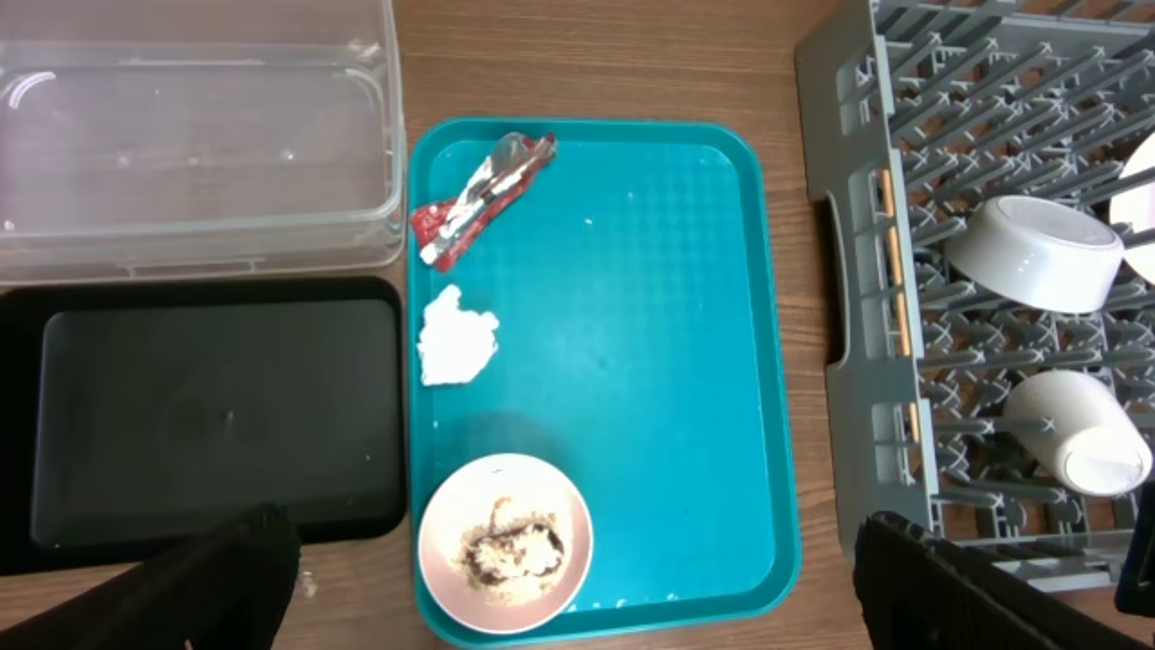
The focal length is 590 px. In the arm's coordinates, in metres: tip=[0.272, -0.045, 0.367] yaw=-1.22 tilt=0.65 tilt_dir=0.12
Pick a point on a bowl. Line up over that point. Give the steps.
Bowl: at (502, 477)
Going straight down, the gripper lands at: (494, 454)
Gap right in the picture ≈ 0.006 m
Gap up in the picture ≈ -0.017 m
Picture right, in the arm's axes = (cos(yaw), sin(yaw)) = (cos(-1.22), sin(-1.22)) = (0.344, -0.939)
Picture up, in the arm's axes = (-sin(yaw), cos(yaw)) = (0.939, 0.344)
Move = gap right × picture right + gap up × picture up = 0.006 × (0.344, -0.939) + (-0.017) × (0.939, 0.344) = (-0.014, -0.011) m
Goal = tip + move = (0.272, -0.045) + (-0.014, -0.011) = (0.258, -0.056) m
Distance to move = √((-0.014)² + (-0.011)²) = 0.018 m
Lined up to begin with (within 0.02 m)? 0.018 < 0.02, so yes
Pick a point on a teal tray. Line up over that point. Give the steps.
Teal tray: at (627, 389)
Going straight down, the gripper lands at: (494, 454)
Gap right in the picture ≈ 0.107 m
Gap up in the picture ≈ 0.052 m
Picture right, in the arm's axes = (cos(yaw), sin(yaw)) = (cos(-1.22), sin(-1.22)) = (0.344, -0.939)
Picture up, in the arm's axes = (-sin(yaw), cos(yaw)) = (0.939, 0.344)
Move = gap right × picture right + gap up × picture up = 0.107 × (0.344, -0.939) + 0.052 × (0.939, 0.344) = (0.086, -0.083) m
Goal = tip + move = (0.272, -0.045) + (0.086, -0.083) = (0.358, -0.128) m
Distance to move = √(0.086² + (-0.083)²) = 0.120 m
Lined up to begin with (within 0.02 m)? 0.120 ≥ 0.02, so no
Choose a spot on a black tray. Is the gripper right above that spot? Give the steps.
Black tray: at (203, 396)
Going straight down, the gripper lands at: (494, 454)
Gap right in the picture ≈ -0.215 m
Gap up in the picture ≈ 0.038 m
Picture right, in the arm's axes = (cos(yaw), sin(yaw)) = (cos(-1.22), sin(-1.22)) = (0.344, -0.939)
Picture up, in the arm's axes = (-sin(yaw), cos(yaw)) = (0.939, 0.344)
Move = gap right × picture right + gap up × picture up = -0.215 × (0.344, -0.939) + 0.038 × (0.939, 0.344) = (-0.038, 0.215) m
Goal = tip + move = (0.272, -0.045) + (-0.038, 0.215) = (0.234, 0.170) m
Distance to move = √((-0.038)² + 0.215²) = 0.218 m
Lined up (within 0.02 m)? 0.218 ≥ 0.02, so no
